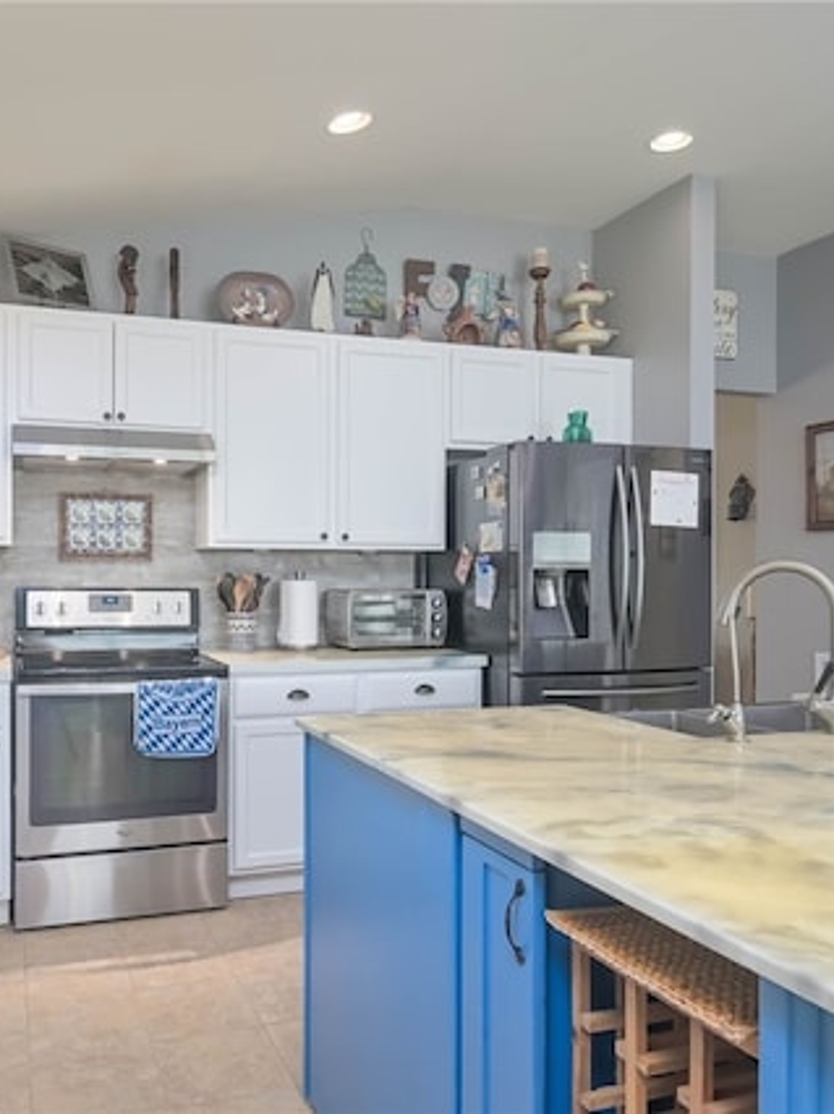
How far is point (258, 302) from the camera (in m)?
3.807
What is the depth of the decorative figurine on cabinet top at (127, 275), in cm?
362.7
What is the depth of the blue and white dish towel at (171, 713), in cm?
310.7
